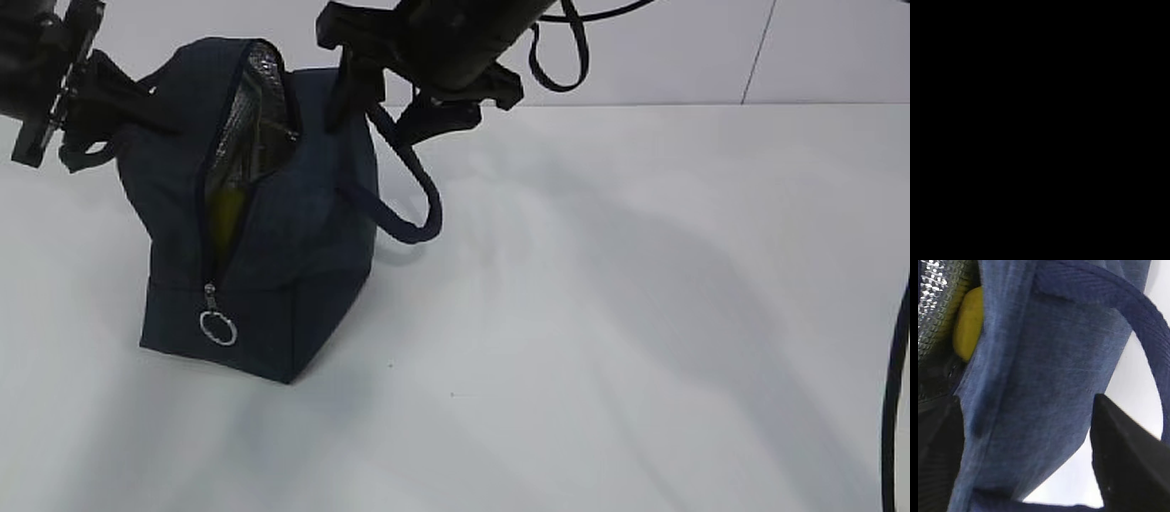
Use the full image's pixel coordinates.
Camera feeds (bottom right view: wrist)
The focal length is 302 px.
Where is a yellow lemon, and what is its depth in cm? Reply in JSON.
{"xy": [969, 323], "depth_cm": 23.2}
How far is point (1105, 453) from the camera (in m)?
0.099
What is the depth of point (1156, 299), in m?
0.268
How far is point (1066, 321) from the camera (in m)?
0.132
